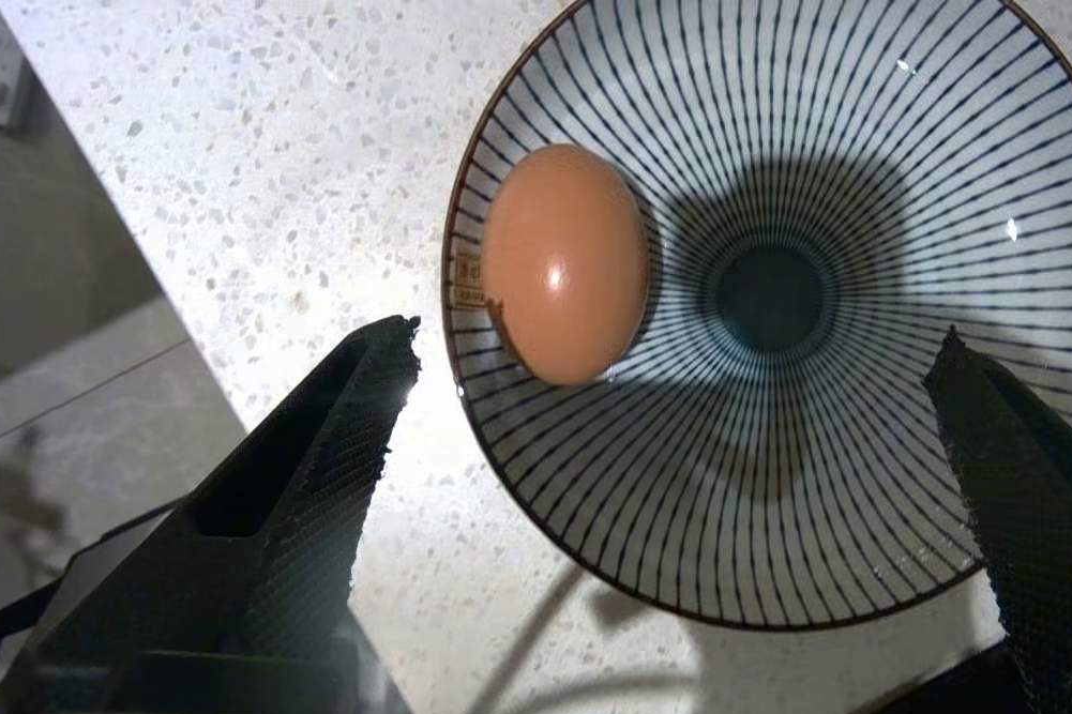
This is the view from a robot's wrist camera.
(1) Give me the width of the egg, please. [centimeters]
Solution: 3.8 centimeters
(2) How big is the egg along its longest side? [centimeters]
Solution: 5.4 centimeters
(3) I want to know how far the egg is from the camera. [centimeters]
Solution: 14.4 centimeters
